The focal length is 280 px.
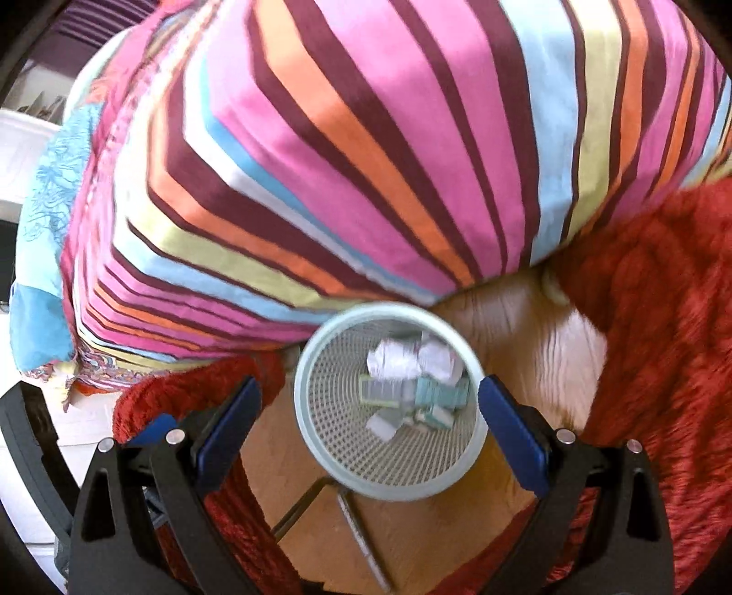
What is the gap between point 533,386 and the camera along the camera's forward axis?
17.12 inches

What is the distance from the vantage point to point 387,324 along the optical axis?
407 millimetres

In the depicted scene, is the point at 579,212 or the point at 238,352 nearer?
the point at 579,212

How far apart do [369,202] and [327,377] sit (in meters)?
0.311

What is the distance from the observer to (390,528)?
50.1 cm

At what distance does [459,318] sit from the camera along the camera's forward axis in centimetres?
50.6

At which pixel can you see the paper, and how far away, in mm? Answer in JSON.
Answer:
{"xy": [396, 359], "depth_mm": 421}

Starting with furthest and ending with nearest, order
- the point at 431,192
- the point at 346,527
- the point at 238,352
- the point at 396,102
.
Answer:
the point at 346,527 → the point at 238,352 → the point at 431,192 → the point at 396,102

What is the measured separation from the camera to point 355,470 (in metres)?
0.337

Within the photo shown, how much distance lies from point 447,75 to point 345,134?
0.051m

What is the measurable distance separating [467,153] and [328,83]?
77 millimetres

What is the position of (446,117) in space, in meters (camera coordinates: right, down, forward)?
(0.033, -0.081, 0.102)

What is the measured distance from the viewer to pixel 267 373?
1.481 feet

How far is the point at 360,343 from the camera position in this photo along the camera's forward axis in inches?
16.98

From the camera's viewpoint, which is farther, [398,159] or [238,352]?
[238,352]

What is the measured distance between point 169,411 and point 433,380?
0.375 m

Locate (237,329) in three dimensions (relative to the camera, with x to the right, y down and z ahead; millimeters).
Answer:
(-151, 33, 292)

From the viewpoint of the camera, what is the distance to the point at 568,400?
1.317ft
